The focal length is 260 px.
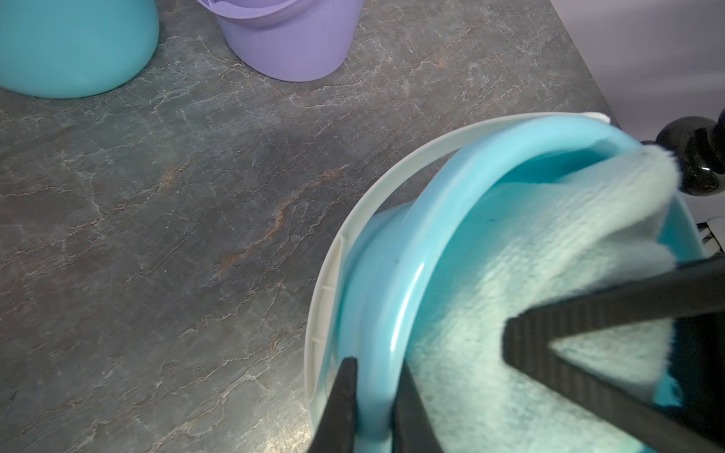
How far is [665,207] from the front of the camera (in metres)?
0.09

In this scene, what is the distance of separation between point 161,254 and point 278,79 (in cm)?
21.9

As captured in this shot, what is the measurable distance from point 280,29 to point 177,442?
34.7cm

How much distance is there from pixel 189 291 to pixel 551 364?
10.97 inches

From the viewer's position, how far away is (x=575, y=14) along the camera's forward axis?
47.4 centimetres

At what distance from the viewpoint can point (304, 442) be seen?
24.3 cm

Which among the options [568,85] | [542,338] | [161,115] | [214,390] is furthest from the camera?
[568,85]

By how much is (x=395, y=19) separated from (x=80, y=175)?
41.6 centimetres

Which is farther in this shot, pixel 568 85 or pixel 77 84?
pixel 568 85

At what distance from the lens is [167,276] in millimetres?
247

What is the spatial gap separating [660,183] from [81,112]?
426 millimetres

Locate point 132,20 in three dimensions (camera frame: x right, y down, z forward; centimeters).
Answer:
(-20.9, -17.5, 23.8)

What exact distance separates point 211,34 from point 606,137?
1.274 feet

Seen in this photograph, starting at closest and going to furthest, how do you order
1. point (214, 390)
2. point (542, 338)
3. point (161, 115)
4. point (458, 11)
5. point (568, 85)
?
point (542, 338), point (214, 390), point (161, 115), point (458, 11), point (568, 85)

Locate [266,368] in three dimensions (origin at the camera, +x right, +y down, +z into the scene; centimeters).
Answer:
(-9.1, 12.6, 24.9)

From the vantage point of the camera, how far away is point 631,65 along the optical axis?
457 millimetres

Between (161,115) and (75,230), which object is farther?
(161,115)

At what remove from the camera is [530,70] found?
1.409 ft

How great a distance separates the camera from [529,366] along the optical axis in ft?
0.26

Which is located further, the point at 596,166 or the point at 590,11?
the point at 590,11

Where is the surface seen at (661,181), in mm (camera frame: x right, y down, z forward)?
(103, -15, 88)

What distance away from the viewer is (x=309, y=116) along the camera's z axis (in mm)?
316

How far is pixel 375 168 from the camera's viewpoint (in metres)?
0.32
